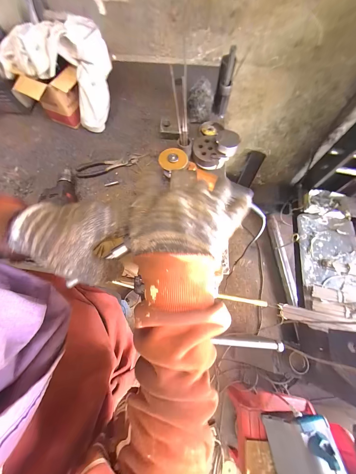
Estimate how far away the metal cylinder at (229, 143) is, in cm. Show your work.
Opposite edges: (227, 129), (227, 157)
Physical size parallel to the image plane ≈ 8.6 cm
Size in the image = 157 − 129 = 28 px
Focal length ≈ 180 px
Depth = focal length × physical size / size in the image = 180 × 8.6 / 28 = 55.3 cm
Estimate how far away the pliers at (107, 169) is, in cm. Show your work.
Opposite edges: (75, 173), (138, 160)
Physical size parallel to the image plane ≈ 21.7 cm
Size in the image = √((138 − 75)² + (173 − 160)²) = 64 px
Depth = focal length × physical size / size in the image = 180 × 21.7 / 64 = 61.0 cm
